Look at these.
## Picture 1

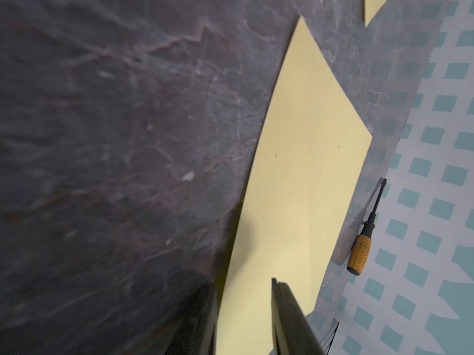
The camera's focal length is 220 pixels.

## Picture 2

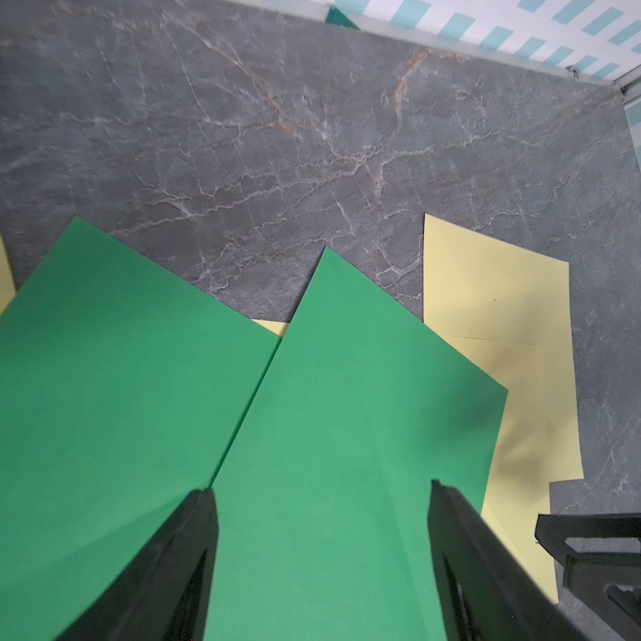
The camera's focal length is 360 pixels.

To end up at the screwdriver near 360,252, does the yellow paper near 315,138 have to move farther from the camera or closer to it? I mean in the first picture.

farther

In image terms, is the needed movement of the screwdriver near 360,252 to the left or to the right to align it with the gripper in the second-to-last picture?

left

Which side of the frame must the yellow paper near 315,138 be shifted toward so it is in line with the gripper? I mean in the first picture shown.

left

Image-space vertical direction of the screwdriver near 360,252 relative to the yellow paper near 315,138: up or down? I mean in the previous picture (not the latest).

down

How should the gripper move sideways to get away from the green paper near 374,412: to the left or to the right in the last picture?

left

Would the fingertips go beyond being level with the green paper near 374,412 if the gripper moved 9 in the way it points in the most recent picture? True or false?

True.

